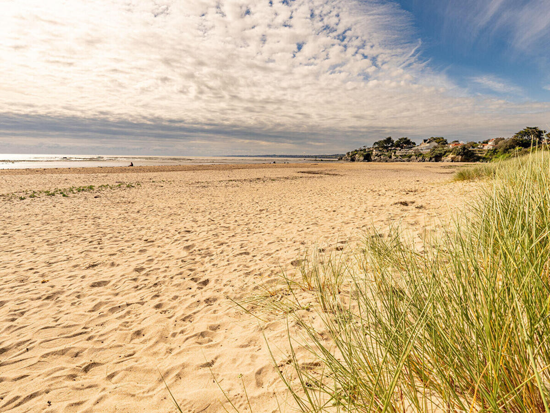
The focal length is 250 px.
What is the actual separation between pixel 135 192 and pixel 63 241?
9.31 m

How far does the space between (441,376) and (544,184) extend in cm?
176

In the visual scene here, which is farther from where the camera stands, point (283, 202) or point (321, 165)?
point (321, 165)

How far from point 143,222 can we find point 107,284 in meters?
4.32

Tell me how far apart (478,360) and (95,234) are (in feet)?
28.1

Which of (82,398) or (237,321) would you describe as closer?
(82,398)

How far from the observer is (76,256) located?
564 centimetres

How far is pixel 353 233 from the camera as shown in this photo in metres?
6.20

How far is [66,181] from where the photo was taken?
807 inches

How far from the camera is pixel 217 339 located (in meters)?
3.10

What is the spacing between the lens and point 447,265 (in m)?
2.21

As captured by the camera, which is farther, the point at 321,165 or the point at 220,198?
the point at 321,165

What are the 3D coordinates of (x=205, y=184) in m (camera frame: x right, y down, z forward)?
(-5.26, -1.64, 18.98)

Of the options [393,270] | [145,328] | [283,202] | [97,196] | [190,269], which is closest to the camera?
[393,270]

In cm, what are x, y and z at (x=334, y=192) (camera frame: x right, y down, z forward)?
(327, -76, 1381)

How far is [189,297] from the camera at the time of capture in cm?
406

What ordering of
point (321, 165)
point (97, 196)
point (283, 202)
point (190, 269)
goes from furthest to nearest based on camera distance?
1. point (321, 165)
2. point (97, 196)
3. point (283, 202)
4. point (190, 269)

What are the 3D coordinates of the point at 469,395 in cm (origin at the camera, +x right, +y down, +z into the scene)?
(106, 103, 138)

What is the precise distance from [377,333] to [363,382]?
313 millimetres

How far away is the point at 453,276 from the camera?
188 centimetres

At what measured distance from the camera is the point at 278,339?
292 cm

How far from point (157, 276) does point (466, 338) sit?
468cm

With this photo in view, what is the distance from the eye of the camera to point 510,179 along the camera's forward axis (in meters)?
5.05
